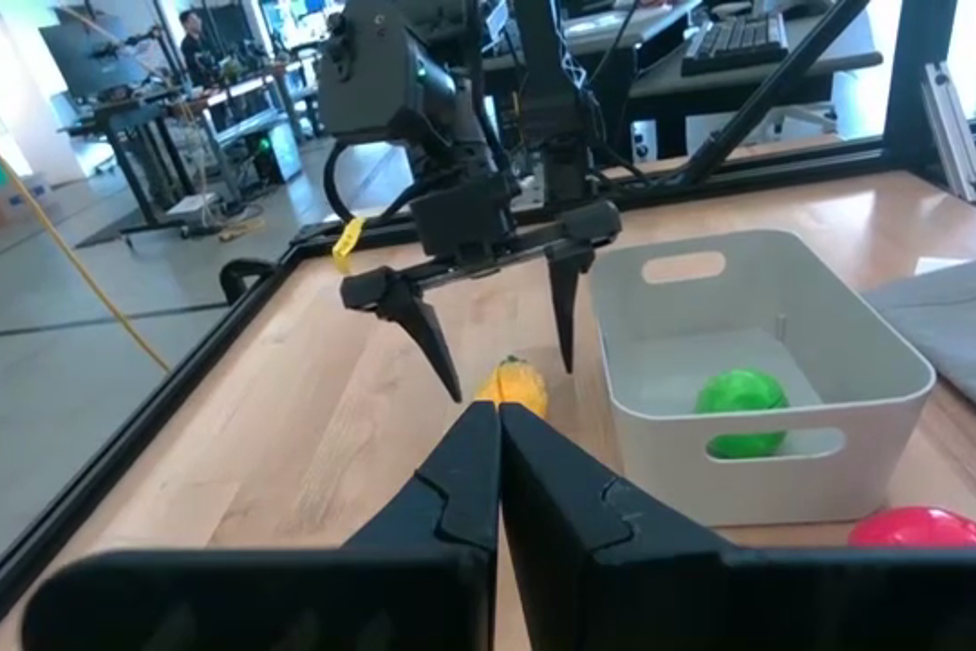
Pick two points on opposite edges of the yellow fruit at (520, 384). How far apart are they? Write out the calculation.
Real size ~ 3.7 cm
Edge pixels: (491, 376), (546, 392)
Apparent size = sqrt((546 - 491)**2 + (392 - 376)**2) = 57 px
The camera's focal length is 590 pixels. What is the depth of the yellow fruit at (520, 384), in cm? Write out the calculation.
Distance = focal length * real size / apparent size = 590 * 3.7 / 57 = 38.3 cm
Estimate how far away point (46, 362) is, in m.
2.80
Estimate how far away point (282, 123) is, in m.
4.76
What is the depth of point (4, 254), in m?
4.87
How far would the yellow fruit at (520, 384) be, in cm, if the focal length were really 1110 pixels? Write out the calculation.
Distance = focal length * real size / apparent size = 1110 * 3.7 / 57 = 72.1 cm
